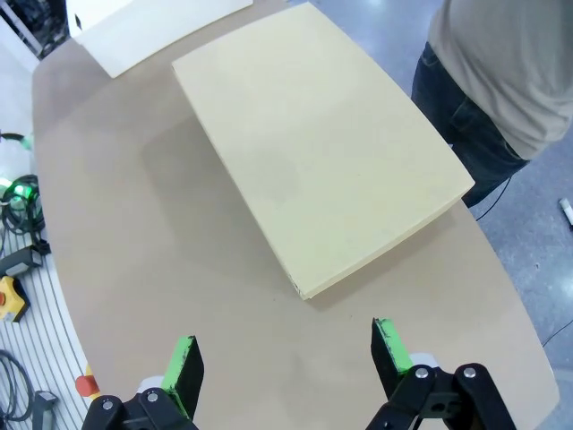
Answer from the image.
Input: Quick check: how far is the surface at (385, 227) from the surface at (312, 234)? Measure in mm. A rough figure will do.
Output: 69 millimetres
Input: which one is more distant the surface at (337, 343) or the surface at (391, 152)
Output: the surface at (337, 343)
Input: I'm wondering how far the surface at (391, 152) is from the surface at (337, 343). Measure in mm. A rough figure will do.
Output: 236 millimetres
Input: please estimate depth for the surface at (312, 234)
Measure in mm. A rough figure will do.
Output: 303 millimetres
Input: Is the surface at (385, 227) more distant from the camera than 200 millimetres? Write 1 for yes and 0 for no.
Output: 1
